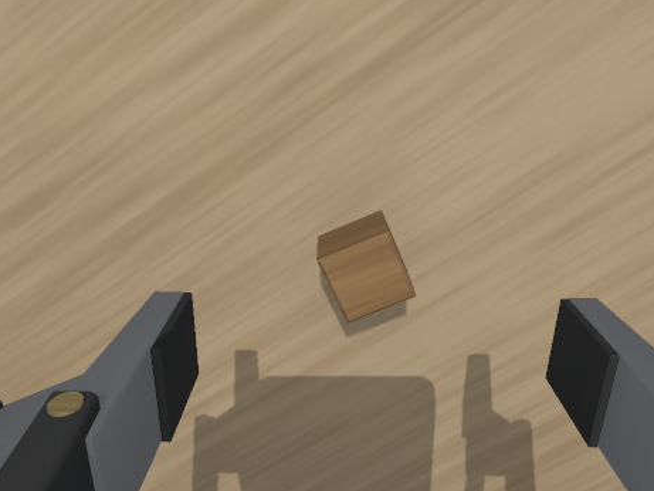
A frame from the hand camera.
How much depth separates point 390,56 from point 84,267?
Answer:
27 millimeters
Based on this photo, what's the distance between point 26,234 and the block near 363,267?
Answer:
120 millimeters
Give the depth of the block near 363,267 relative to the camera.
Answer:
156 millimeters
